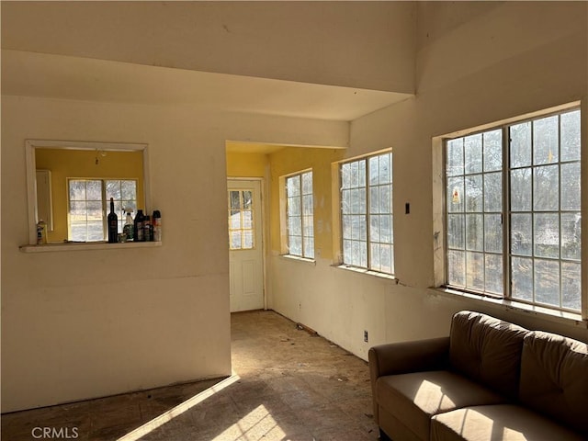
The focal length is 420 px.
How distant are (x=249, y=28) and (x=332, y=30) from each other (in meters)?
0.63

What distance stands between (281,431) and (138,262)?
1.77m

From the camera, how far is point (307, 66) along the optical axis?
296cm

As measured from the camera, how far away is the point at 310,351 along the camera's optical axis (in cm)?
441

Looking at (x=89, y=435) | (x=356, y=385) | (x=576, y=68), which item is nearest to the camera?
(x=576, y=68)

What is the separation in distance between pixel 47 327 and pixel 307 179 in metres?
3.24

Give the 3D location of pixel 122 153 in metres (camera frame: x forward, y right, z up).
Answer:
(5.27, -2.16, 0.84)

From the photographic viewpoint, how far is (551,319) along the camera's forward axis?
236 cm

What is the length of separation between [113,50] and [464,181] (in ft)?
8.22

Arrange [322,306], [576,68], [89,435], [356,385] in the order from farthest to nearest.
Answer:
[322,306] > [356,385] > [89,435] > [576,68]

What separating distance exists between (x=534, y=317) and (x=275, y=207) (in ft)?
13.7

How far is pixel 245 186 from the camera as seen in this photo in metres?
6.27

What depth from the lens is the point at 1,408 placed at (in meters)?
3.15

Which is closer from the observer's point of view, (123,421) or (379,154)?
(123,421)

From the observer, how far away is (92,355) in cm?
338

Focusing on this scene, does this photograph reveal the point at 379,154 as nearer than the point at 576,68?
No

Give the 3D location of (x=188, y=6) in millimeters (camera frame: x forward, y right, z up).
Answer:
(2631, -662, 1344)

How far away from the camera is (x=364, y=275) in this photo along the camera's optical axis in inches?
162

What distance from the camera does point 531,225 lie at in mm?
2588

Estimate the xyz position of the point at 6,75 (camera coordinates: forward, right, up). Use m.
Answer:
(2.67, -1.84, 0.92)

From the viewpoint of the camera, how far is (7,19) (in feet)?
7.43

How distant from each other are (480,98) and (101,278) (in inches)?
125

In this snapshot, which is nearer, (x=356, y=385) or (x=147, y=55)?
(x=147, y=55)
